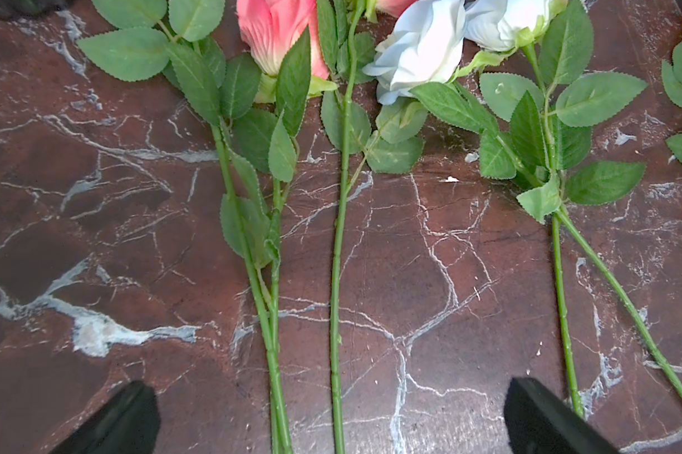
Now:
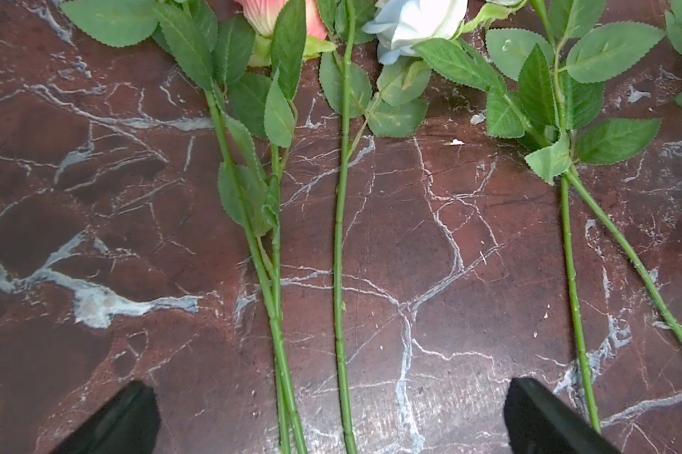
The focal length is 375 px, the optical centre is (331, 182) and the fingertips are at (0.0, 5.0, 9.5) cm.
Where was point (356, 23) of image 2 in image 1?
[356, 64]
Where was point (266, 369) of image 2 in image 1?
[261, 402]
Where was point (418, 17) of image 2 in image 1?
[416, 62]
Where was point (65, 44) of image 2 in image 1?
[79, 77]
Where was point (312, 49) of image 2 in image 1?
[315, 88]
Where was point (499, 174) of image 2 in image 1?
[492, 212]
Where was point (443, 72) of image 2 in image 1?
[439, 114]
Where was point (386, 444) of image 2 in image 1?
out of view
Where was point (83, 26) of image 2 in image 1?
[97, 61]
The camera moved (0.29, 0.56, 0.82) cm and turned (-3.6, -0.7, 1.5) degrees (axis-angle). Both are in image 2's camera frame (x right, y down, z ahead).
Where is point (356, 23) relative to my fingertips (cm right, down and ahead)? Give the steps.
Same point in image 1: (356, 64)
Lens distortion: small, but non-square pixels can throw off triangulation
Estimated depth ≈ 26.8 cm
Right of the camera ≈ 1.8 cm
Down from the camera ≈ -10.6 cm
From the fingertips = (right, down, depth) - fingertips = (1.8, -10.6, 26.8) - (0.0, 5.0, 9.5) = (1.8, -15.6, 17.3) cm
Between the fingers? no
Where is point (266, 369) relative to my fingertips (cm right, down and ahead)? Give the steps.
Same point in image 1: (261, 402)
Lens distortion: small
Without the rotation = (261, 402) rotated by (3.6, 0.7, -1.5) degrees = (273, 373)
Parallax in x = 273 - 266 = 7 px, too small to triangulate
Estimated depth ≈ 22.3 cm
Right of the camera ≈ -3.8 cm
Down from the camera ≈ 10.4 cm
From the fingertips = (right, down, depth) - fingertips = (-3.8, 10.4, 22.3) - (0.0, 5.0, 9.5) = (-3.8, 5.4, 12.8) cm
Between the fingers? no
